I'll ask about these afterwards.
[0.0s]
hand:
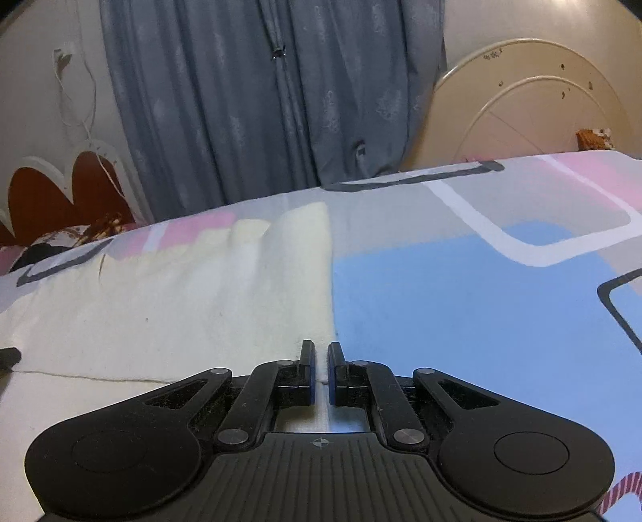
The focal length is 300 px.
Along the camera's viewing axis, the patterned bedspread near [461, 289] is 17.7 cm out.
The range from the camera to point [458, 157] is 112.6 cm.
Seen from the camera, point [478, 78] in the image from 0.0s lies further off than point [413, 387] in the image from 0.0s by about 83.5 cm.
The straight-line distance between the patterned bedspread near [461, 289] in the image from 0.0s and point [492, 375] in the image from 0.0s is 6.5 cm.
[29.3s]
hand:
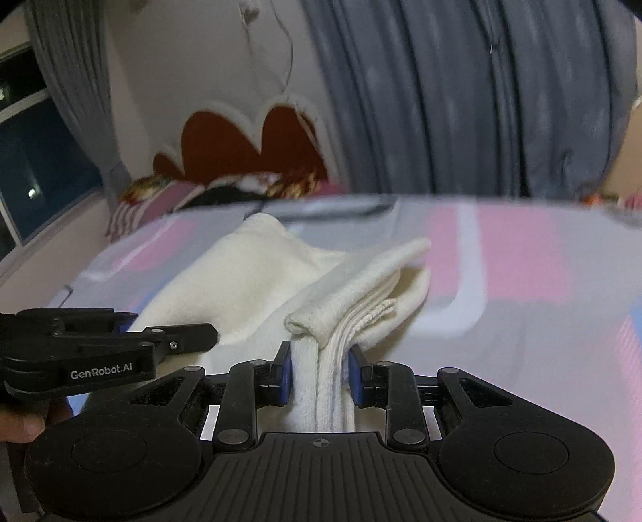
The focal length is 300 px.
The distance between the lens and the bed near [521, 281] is 21.9 cm.
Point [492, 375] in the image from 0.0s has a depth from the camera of 12.8 cm.
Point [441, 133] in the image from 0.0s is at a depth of 105.5 cm.
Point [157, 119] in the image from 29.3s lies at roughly 154.1 cm from the camera.
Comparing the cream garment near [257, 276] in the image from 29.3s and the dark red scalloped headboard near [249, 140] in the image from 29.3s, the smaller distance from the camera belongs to the cream garment.
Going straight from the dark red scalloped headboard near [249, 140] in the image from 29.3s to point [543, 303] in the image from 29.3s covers 150.4 cm.
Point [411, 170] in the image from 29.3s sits 111.0 cm from the camera.
